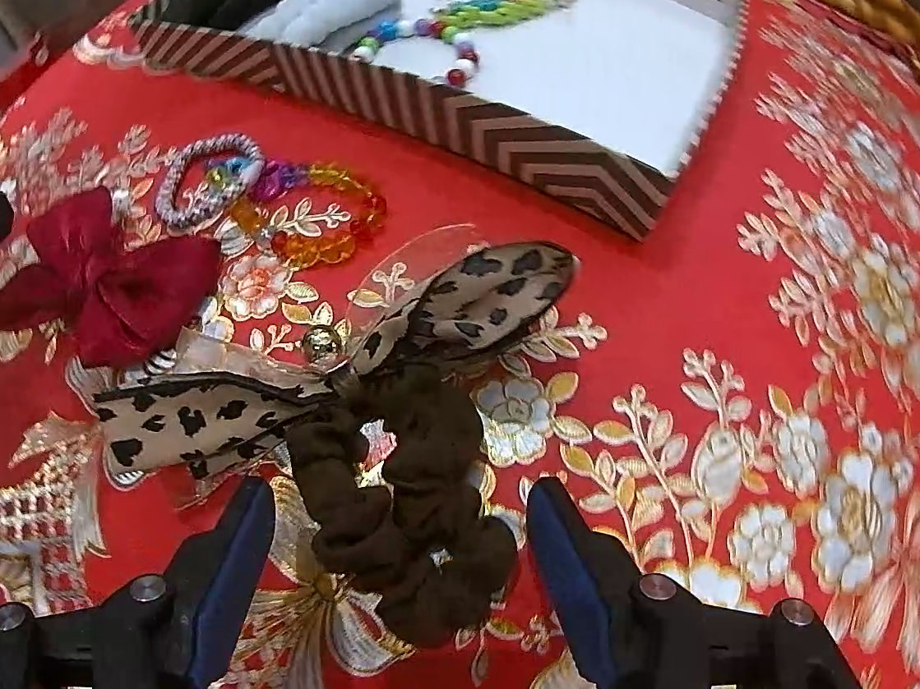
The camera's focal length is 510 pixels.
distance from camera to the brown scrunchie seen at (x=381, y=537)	12.4 cm
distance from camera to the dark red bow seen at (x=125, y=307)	17.0 cm
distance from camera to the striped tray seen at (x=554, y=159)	16.1 cm
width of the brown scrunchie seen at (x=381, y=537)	4.4 cm
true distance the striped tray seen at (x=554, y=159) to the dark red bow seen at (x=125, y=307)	16.5 cm
